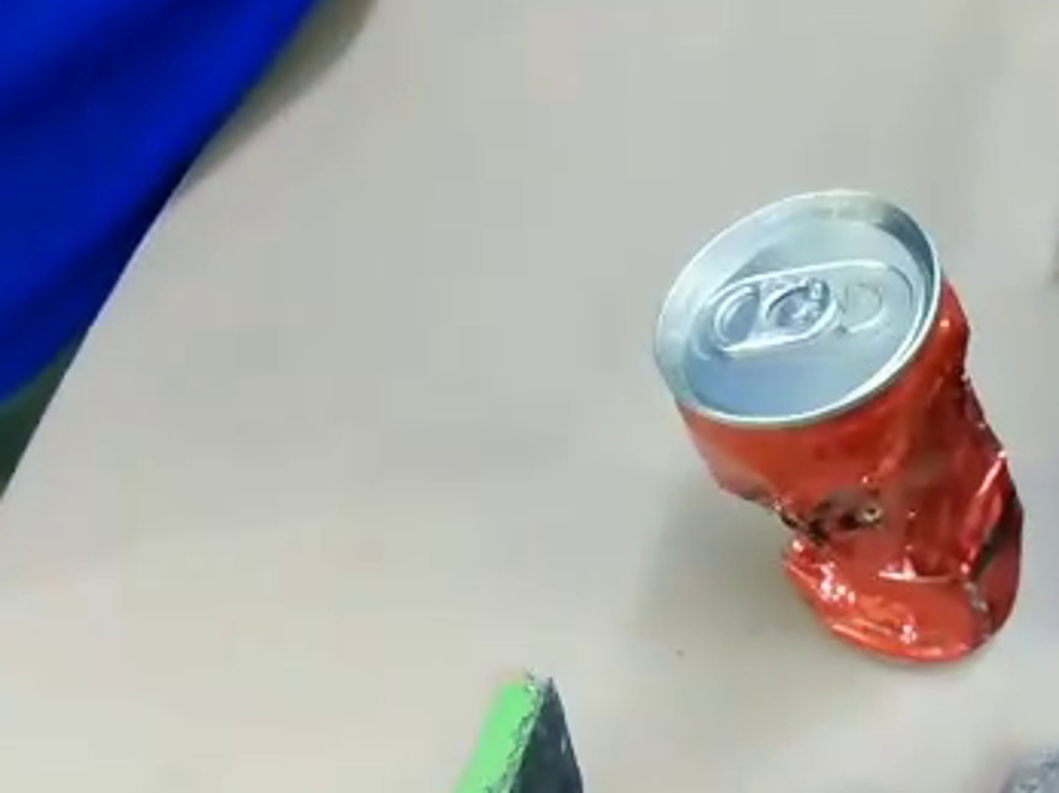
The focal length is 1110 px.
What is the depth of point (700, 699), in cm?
27.2
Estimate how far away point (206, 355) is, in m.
0.327
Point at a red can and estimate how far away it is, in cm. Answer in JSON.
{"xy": [813, 330], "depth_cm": 17.7}
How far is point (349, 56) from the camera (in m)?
0.374
